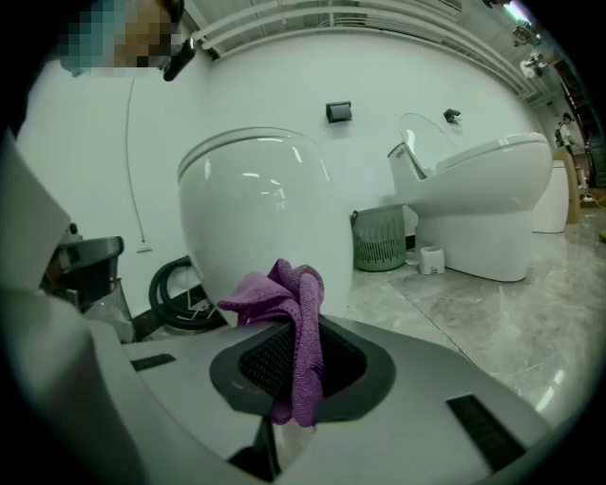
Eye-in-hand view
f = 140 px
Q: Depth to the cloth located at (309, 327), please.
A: 88 mm
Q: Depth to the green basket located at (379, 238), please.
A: 622 mm
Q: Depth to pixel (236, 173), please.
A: 161 mm
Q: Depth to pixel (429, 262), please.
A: 470 mm
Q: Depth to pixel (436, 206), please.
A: 467 mm
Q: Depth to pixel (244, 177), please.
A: 163 mm
